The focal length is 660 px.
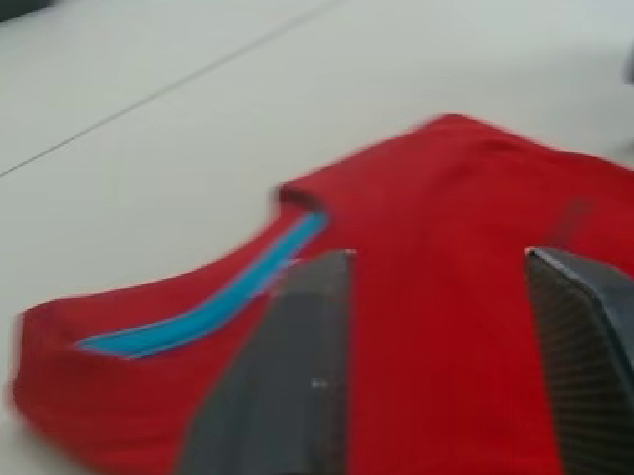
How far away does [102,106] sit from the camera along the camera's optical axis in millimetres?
393

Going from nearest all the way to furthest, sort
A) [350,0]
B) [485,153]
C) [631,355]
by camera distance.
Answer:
[631,355] < [485,153] < [350,0]

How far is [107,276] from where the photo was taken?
0.237 metres

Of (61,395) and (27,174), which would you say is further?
(27,174)

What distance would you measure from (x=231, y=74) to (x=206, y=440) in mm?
387

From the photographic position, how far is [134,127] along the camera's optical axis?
361mm

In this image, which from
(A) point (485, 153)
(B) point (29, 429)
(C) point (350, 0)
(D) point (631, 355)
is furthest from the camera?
(C) point (350, 0)

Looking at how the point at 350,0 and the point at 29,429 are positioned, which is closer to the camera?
the point at 29,429

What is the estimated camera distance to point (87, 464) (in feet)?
0.555

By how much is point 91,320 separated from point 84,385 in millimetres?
28

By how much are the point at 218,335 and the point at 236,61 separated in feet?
0.958

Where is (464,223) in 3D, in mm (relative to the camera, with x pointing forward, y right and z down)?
(237, 54, -5)

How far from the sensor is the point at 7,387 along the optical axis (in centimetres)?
19.3

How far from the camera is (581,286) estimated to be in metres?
0.075

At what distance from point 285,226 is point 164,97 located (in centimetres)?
18.3

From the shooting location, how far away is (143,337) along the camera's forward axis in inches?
7.83

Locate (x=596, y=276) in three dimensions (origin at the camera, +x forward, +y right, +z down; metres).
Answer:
(0.077, 0.034, 0.005)

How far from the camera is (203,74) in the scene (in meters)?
0.430

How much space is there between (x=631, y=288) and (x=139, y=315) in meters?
0.165

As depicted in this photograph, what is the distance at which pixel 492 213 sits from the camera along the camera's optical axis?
24.4cm

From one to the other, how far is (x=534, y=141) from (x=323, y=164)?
9.7 centimetres

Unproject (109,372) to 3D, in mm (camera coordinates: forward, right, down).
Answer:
(186, -57, 37)
